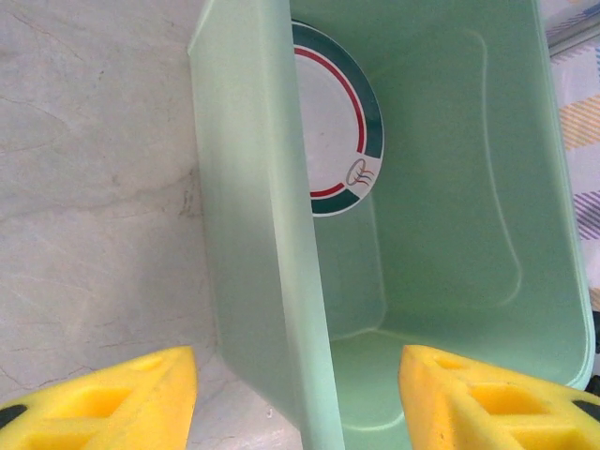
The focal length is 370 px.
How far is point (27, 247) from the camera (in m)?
0.26
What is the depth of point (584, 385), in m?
0.26
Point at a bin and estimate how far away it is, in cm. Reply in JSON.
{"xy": [445, 187], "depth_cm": 35.5}
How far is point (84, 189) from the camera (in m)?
0.28
